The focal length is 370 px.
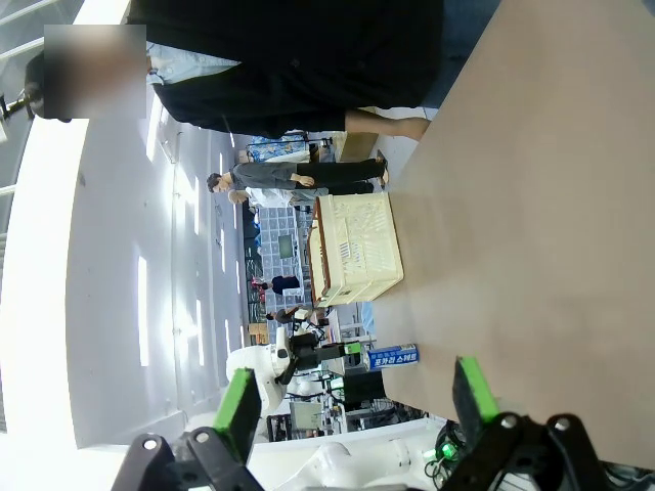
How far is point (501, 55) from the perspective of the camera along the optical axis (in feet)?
1.42

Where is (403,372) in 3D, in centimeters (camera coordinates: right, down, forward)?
(26.8, 35.8, 110.4)

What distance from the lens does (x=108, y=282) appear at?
345.4 centimetres

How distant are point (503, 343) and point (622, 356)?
26.9 cm

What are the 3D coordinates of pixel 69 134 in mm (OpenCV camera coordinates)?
(-2398, -1193, 2881)

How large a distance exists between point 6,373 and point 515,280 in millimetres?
3348

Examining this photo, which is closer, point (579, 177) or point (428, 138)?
point (579, 177)

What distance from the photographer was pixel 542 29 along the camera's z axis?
327 mm

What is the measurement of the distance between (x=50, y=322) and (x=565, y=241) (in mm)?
3272

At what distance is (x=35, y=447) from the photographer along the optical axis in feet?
6.71

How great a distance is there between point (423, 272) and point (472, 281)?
26.3cm

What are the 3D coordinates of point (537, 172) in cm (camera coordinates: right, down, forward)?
(28.5, -11.1, 41.6)

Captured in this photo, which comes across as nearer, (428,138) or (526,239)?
(526,239)

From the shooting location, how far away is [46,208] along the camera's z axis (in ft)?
8.74

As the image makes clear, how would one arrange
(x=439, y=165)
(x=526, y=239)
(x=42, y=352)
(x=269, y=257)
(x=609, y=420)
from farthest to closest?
(x=269, y=257) > (x=42, y=352) > (x=439, y=165) > (x=526, y=239) > (x=609, y=420)

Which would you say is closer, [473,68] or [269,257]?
[473,68]

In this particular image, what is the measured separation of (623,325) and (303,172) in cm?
426.4

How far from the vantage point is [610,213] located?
0.30m

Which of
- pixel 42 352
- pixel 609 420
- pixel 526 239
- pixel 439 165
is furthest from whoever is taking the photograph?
pixel 42 352

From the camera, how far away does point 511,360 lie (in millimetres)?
525

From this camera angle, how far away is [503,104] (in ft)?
1.52

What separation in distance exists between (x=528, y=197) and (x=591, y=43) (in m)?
0.23

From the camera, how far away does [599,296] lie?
32.4 centimetres
